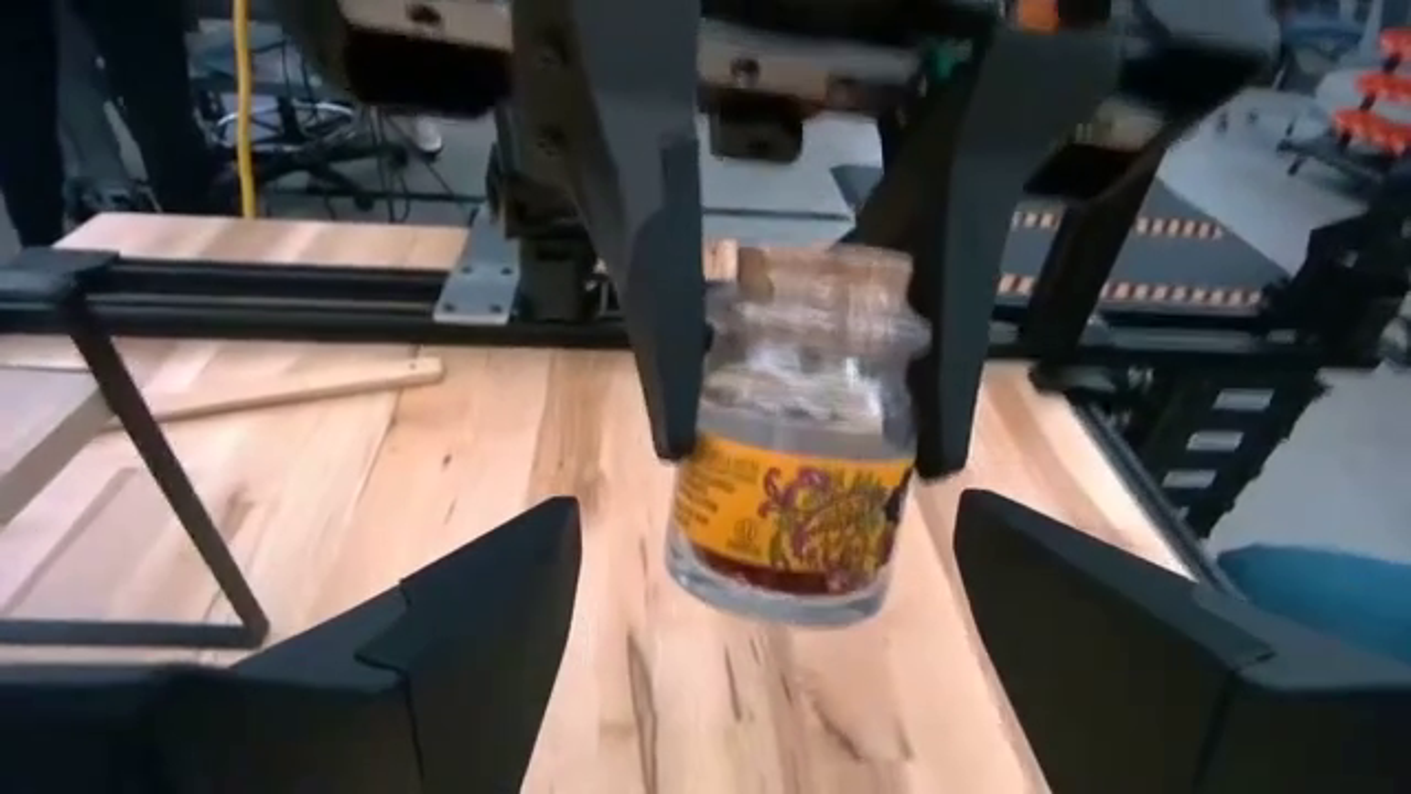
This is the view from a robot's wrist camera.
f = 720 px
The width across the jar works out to 3.6 centimeters.
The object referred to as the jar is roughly 6.0 centimeters long.
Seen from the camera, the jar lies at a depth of 10.9 centimeters.
